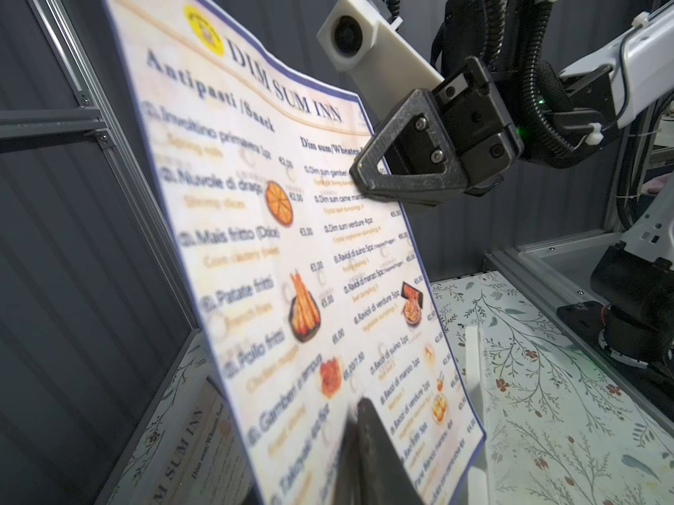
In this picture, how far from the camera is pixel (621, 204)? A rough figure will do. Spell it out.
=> sixty-four centimetres
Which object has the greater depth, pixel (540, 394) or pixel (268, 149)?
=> pixel (540, 394)
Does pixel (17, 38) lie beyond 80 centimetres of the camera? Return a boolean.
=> false
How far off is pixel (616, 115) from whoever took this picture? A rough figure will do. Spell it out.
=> twenty-four centimetres
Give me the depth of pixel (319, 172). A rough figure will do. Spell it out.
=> twelve centimetres
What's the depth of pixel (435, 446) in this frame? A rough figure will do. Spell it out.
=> thirteen centimetres
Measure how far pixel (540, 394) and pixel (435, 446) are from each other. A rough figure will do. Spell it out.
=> thirty-seven centimetres
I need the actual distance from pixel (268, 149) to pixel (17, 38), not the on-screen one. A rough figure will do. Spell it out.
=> sixty centimetres
